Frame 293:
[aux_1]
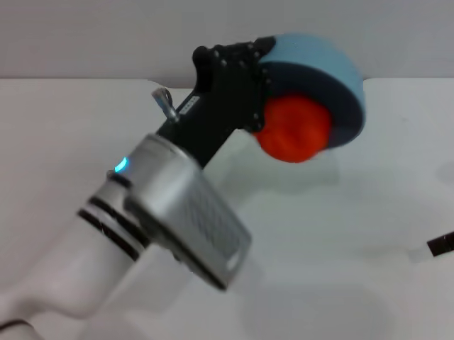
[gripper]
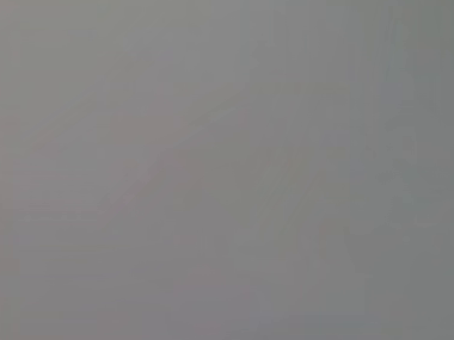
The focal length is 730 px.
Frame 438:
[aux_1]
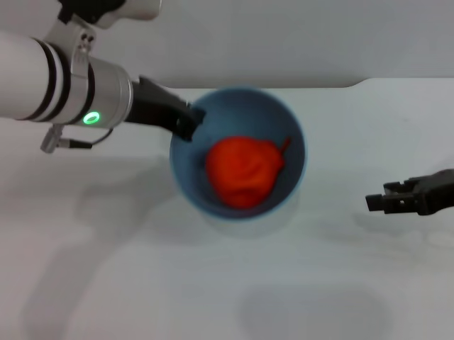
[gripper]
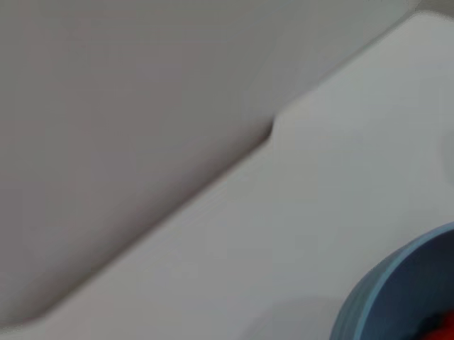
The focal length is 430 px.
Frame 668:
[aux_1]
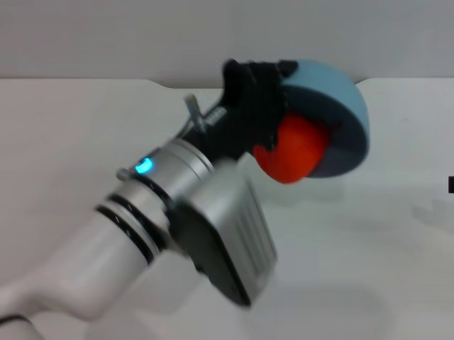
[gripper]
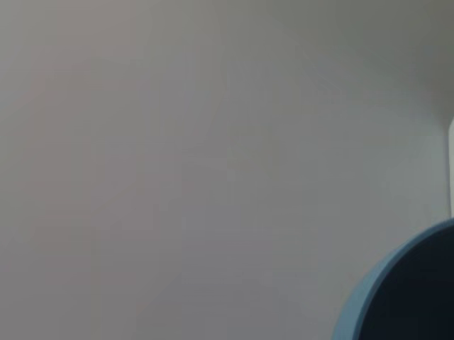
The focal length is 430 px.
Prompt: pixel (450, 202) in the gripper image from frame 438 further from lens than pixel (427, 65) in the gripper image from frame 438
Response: No

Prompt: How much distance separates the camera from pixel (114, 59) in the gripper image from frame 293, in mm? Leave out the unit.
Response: 533

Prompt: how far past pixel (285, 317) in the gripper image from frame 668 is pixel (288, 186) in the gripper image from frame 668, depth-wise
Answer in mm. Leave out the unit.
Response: 82

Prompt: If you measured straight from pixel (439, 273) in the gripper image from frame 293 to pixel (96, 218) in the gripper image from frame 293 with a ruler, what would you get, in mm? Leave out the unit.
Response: 251

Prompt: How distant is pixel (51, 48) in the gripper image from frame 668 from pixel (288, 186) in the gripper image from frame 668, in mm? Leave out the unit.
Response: 342

